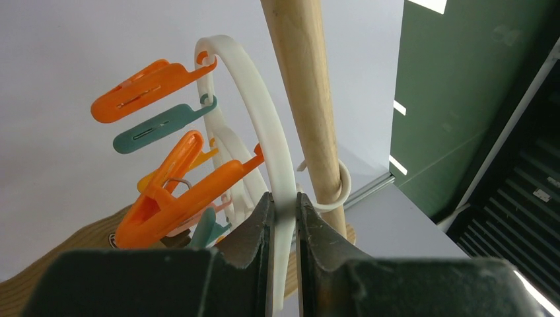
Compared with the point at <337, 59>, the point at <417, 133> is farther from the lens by 645 mm.
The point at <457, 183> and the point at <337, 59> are 1757 mm apart.
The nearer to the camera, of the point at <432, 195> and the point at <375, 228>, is the point at <375, 228>.
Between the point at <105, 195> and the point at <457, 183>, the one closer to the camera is the point at <105, 195>.
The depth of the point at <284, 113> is 637 mm.
